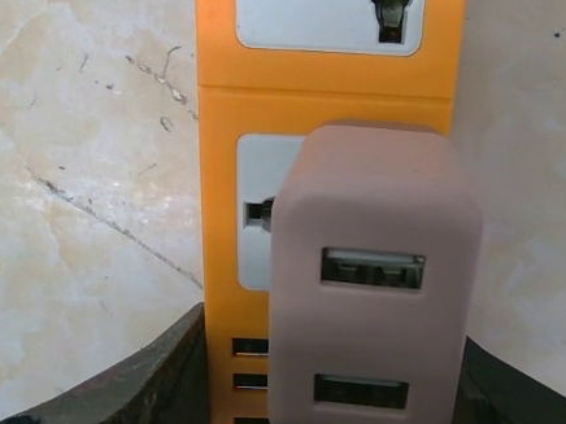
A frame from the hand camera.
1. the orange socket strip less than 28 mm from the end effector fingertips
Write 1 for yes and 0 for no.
0
